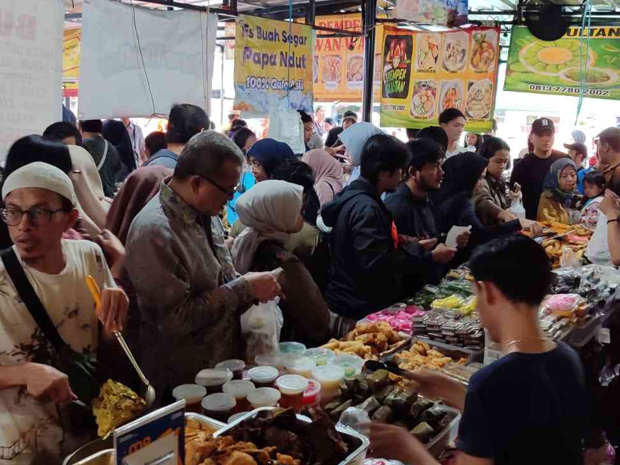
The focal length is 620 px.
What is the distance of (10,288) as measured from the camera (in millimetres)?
2208

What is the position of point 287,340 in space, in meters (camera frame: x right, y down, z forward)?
(-0.13, 0.67, 3.86)

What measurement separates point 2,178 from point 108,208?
0.69 metres

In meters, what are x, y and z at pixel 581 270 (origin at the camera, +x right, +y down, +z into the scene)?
(2.26, 0.32, 4.94)

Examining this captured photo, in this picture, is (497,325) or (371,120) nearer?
(497,325)

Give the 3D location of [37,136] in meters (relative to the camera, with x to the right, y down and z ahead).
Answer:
(-1.29, -0.46, 3.09)

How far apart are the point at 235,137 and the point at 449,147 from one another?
3.05m

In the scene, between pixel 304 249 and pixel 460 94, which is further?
pixel 460 94

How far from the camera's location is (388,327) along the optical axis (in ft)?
12.1

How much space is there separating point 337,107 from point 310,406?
17.2 metres

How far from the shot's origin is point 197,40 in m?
6.07

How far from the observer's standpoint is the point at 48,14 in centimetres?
530

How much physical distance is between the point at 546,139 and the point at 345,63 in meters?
3.88

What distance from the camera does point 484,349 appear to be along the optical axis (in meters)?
3.38

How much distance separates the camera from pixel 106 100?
5692 mm

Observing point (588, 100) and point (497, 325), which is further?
point (588, 100)

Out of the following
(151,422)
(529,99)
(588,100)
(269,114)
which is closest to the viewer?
(151,422)

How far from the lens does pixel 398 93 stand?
8347mm

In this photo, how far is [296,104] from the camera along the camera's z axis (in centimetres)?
765

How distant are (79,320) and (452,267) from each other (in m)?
4.05

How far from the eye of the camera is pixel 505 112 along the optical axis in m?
20.7

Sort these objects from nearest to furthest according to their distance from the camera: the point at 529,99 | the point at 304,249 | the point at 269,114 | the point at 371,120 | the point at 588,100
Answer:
the point at 304,249 < the point at 269,114 < the point at 371,120 < the point at 588,100 < the point at 529,99

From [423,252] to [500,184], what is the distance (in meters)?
2.38
